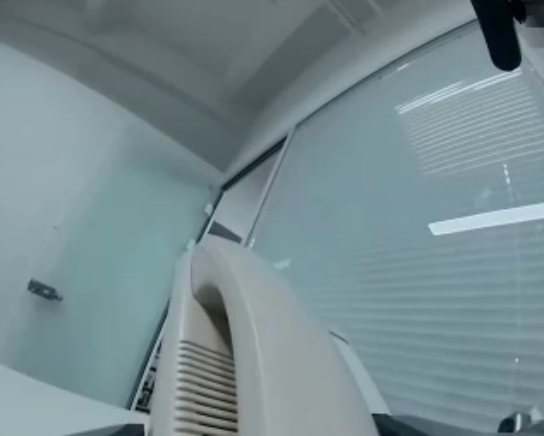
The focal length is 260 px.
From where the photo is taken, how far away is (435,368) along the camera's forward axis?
0.318 meters

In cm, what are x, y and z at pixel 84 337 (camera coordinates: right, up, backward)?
(-114.6, -66.8, -122.5)

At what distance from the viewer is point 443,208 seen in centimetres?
48.5

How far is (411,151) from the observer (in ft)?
2.144

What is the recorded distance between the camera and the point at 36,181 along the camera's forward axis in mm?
1328

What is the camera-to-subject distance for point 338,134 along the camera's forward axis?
1.019m

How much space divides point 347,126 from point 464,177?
23.03 inches

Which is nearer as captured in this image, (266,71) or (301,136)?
(301,136)

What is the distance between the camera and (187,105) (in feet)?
7.663

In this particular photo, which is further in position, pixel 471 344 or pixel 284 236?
pixel 284 236

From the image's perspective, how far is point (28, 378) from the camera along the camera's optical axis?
49.5cm

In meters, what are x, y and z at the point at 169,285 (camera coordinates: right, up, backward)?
(-0.708, -0.444, -1.642)

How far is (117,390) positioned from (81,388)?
0.231 metres

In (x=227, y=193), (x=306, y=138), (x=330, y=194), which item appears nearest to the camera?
(x=330, y=194)

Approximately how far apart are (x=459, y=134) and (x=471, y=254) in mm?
325

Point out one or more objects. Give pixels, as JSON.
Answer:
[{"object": "cream handset", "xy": [254, 414]}]

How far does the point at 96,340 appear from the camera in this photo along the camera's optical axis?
1.260m

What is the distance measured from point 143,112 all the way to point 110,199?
35.44 inches
